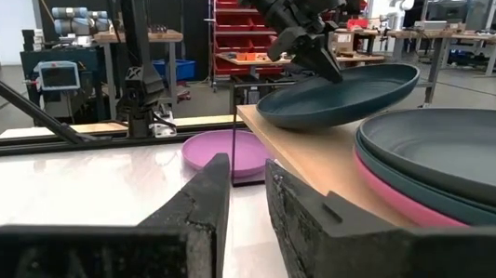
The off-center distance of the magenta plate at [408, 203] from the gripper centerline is 10cm right.
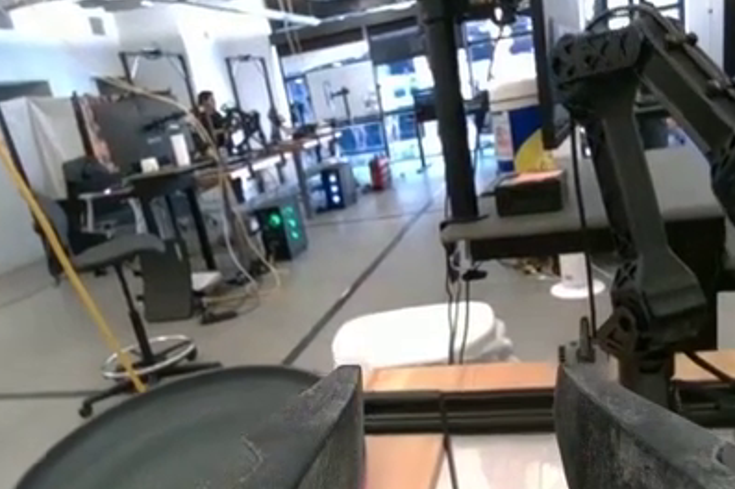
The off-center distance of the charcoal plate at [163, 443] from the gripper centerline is 16cm left.
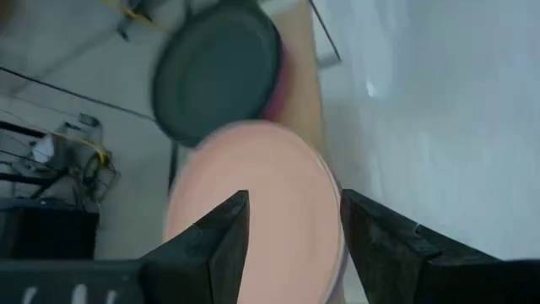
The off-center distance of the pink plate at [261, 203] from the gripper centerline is 2cm left.
